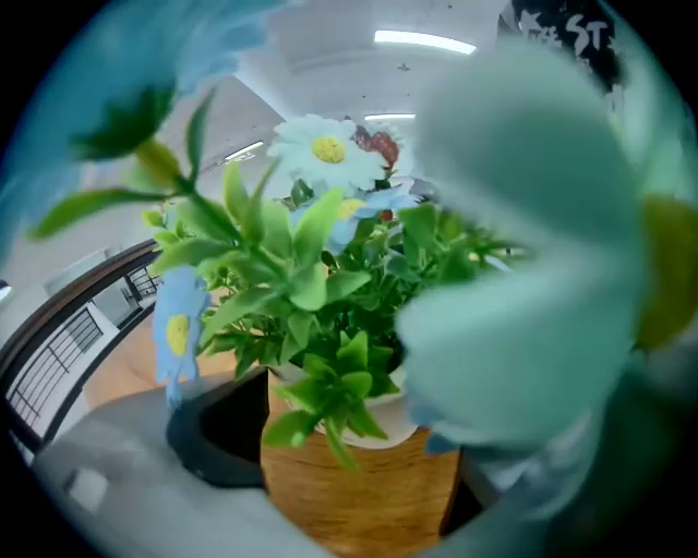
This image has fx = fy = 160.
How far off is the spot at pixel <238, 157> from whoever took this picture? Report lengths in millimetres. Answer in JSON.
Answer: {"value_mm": 3376}
